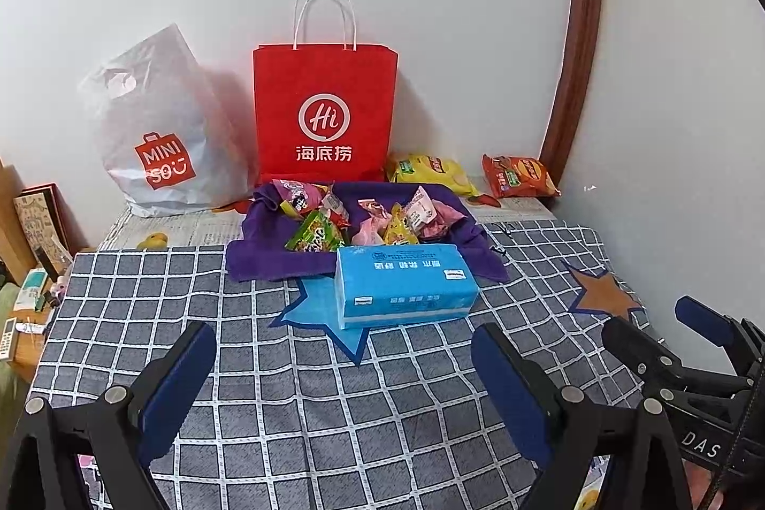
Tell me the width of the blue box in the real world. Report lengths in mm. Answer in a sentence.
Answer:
The blue box has a width of 94 mm.
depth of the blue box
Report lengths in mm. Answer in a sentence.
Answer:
Along the camera's viewing axis, the blue box is 345 mm out.
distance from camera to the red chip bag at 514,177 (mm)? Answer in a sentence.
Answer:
The red chip bag at 514,177 lies at roughly 660 mm from the camera.
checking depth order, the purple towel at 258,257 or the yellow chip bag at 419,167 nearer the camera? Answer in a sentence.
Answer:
Looking at the purple towel at 258,257 and the yellow chip bag at 419,167, what sits nearer the lens is the purple towel.
